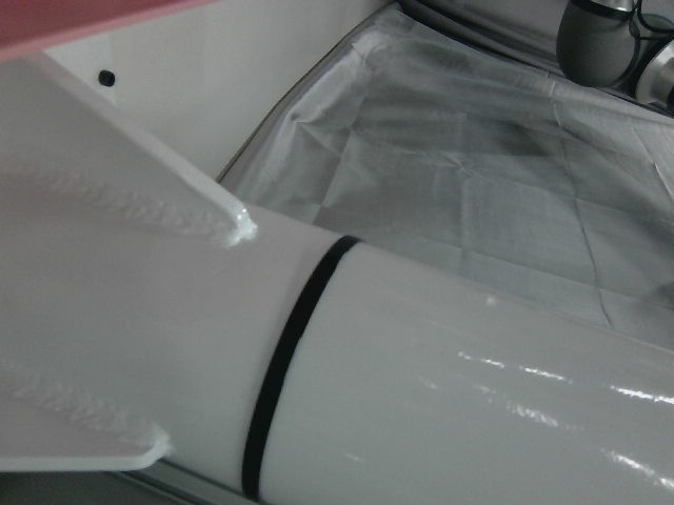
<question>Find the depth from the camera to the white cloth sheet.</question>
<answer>From the lens, the white cloth sheet is about 79.1cm away.</answer>
